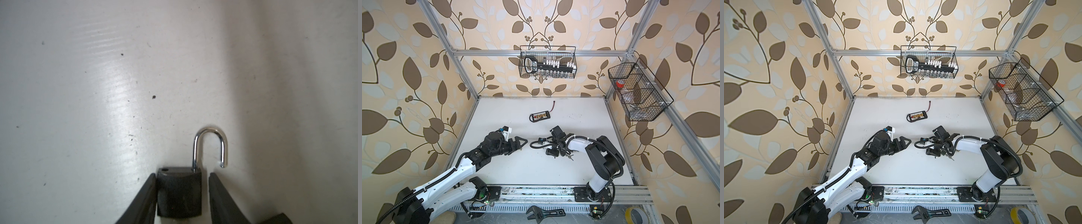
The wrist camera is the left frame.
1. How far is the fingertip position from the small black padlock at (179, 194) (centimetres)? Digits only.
0.9
